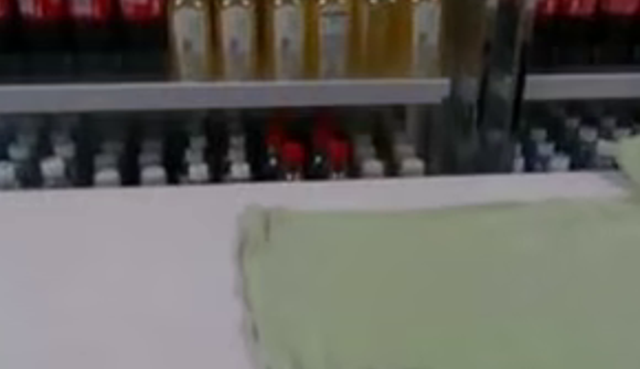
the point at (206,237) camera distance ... 53.7cm
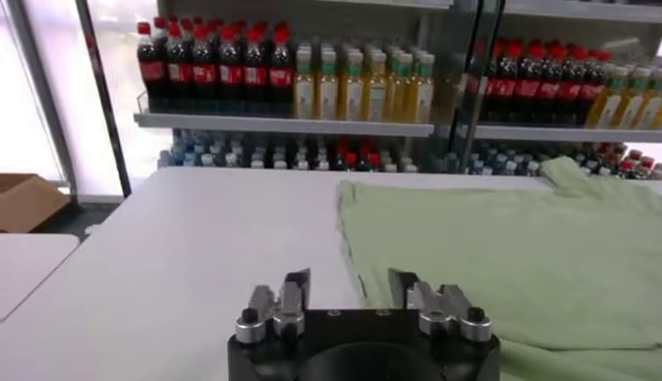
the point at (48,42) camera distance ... 140.9cm
